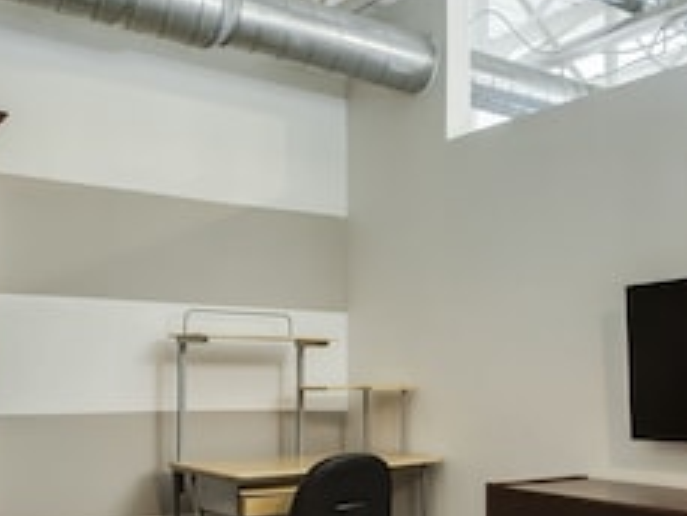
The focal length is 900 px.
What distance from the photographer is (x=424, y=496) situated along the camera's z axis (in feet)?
14.4

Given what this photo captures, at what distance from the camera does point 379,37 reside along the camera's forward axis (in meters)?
4.45

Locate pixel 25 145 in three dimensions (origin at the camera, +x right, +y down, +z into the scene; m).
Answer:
(-1.40, -0.47, 4.23)

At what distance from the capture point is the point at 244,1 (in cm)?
410

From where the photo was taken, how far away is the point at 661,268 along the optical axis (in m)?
3.37

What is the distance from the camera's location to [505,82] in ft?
18.0

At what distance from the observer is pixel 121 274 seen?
440cm

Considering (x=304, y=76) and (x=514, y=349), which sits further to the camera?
(x=304, y=76)

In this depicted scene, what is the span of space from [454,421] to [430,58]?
178 centimetres

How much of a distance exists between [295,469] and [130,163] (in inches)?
66.1

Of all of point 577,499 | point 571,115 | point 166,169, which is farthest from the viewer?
point 166,169

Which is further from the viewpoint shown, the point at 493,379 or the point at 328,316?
the point at 328,316

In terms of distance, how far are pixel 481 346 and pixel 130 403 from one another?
1.71 m

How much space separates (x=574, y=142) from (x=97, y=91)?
2205 mm

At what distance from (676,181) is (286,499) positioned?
6.67ft

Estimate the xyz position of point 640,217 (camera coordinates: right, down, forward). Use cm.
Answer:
(115, -14, 348)

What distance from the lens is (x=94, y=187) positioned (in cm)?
437

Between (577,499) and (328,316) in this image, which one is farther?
(328,316)

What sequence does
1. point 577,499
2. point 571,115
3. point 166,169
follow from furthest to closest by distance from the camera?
1. point 166,169
2. point 571,115
3. point 577,499

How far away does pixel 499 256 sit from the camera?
413 centimetres

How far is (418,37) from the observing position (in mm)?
4607

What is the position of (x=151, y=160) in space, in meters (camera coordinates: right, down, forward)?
(-0.92, -0.44, 4.56)

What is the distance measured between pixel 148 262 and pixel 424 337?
140cm
